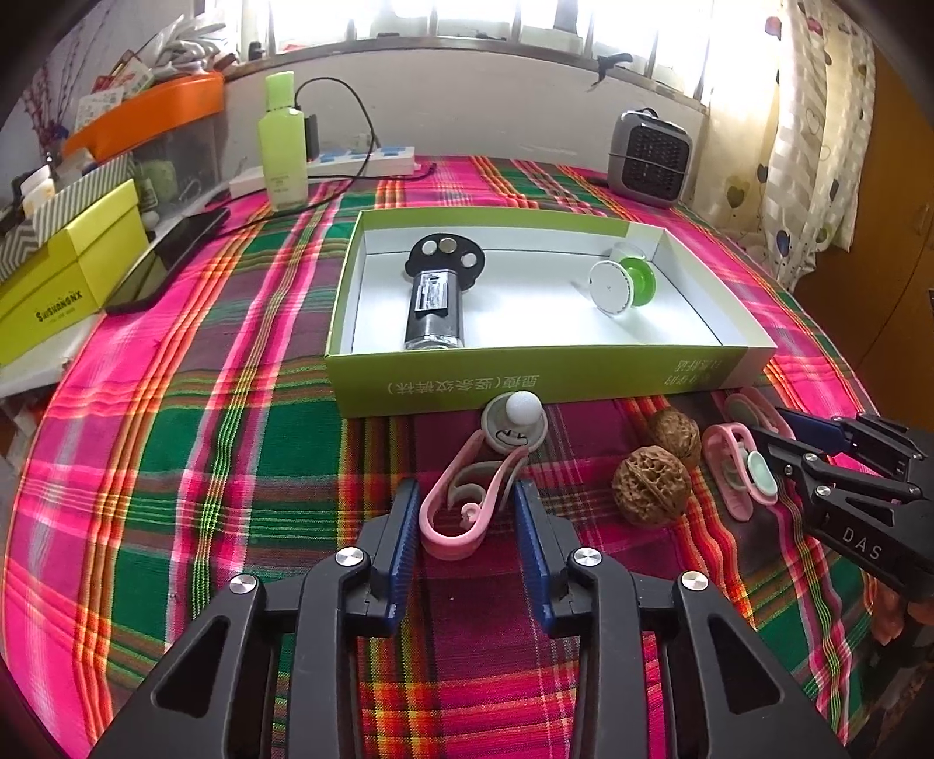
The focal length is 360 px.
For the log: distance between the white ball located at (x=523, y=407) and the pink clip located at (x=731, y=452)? My estimate is 104 mm.
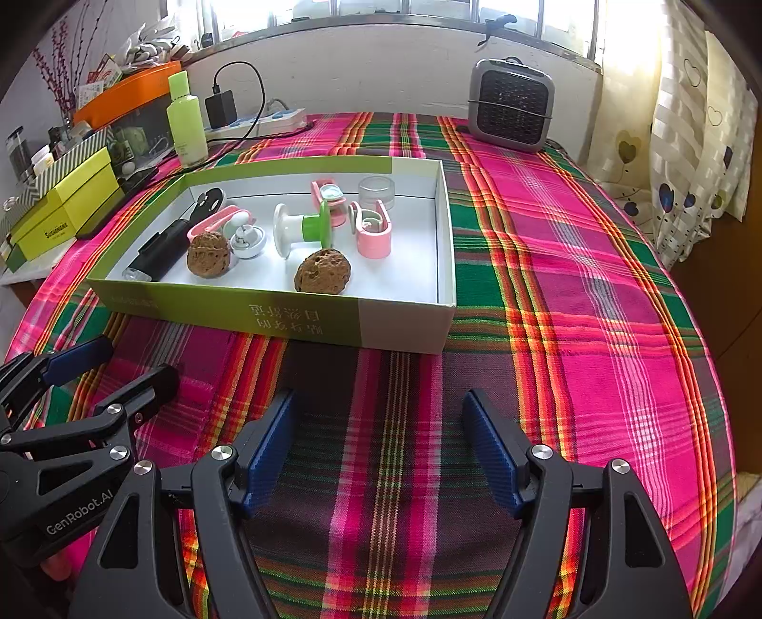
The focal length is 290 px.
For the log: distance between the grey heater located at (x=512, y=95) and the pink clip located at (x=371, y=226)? My estimate is 314 mm.
